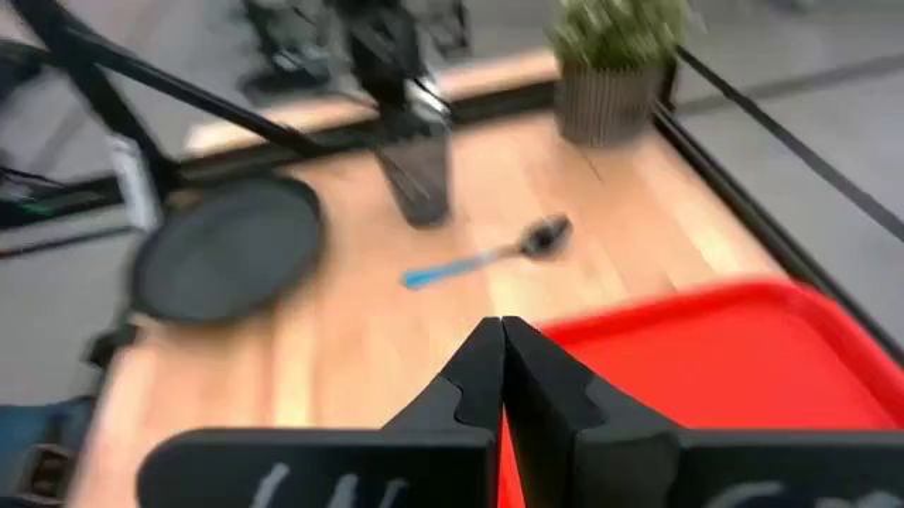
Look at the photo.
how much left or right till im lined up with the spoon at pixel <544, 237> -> For the spoon at pixel <544, 237>: 9.1 cm right.
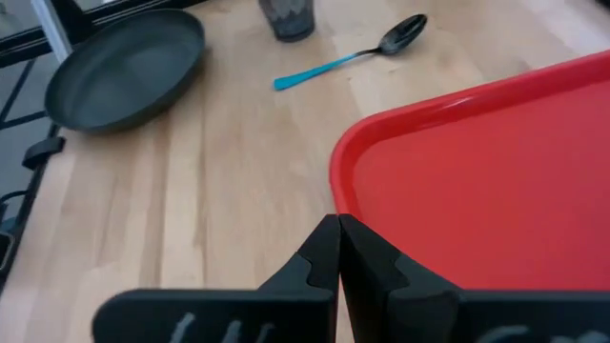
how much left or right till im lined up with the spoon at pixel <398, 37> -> For the spoon at pixel <398, 37>: 10.1 cm right.
